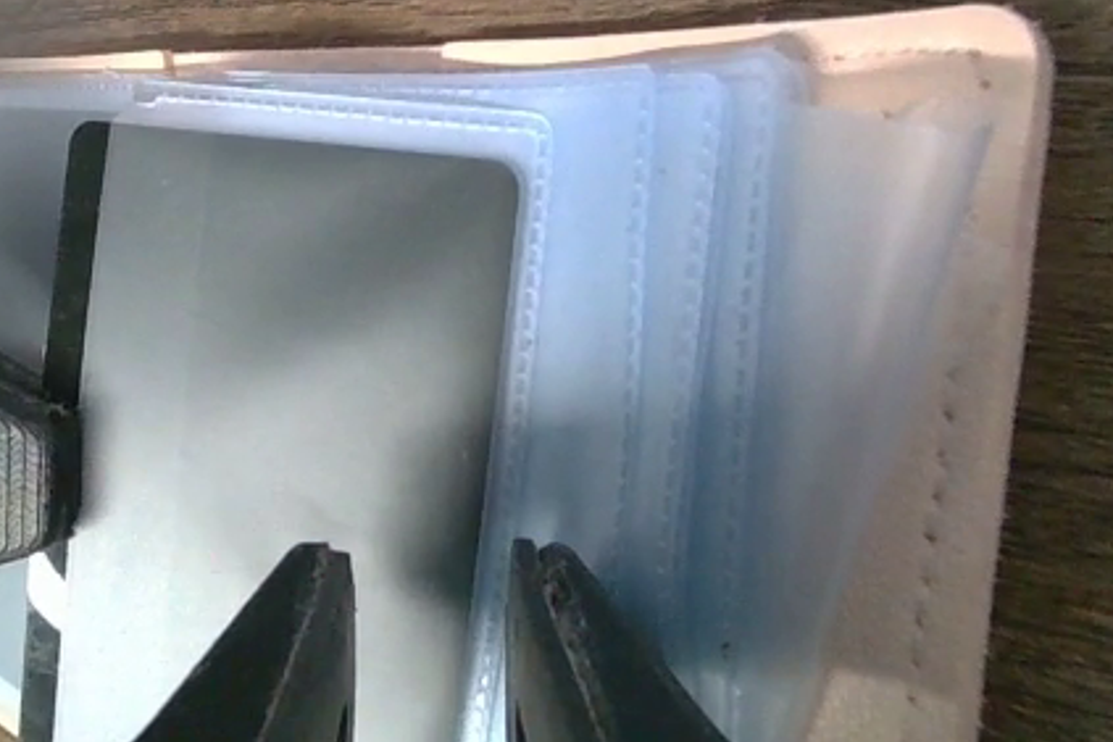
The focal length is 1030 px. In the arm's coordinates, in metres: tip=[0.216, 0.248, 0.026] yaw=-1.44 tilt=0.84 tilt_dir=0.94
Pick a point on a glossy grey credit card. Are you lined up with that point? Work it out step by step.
Glossy grey credit card: at (282, 309)
Going straight down, the gripper lands at: (476, 593)
Gap right in the picture ~ -0.022 m
Gap up in the picture ~ 0.028 m
Picture right, in the arm's axes = (cos(yaw), sin(yaw)) = (cos(-1.44), sin(-1.44)) = (0.130, -0.991)
Picture up, in the arm's axes = (-sin(yaw), cos(yaw)) = (0.991, 0.130)
Move = gap right * picture right + gap up * picture up = -0.022 * (0.130, -0.991) + 0.028 * (0.991, 0.130) = (0.025, 0.025) m
New position = tip + move = (0.216, 0.248) + (0.025, 0.025) = (0.241, 0.273) m
Length of the move = sqrt(0.025**2 + 0.025**2) = 0.035 m
Lined up (within 0.02 m)? 0.035 >= 0.02, so no
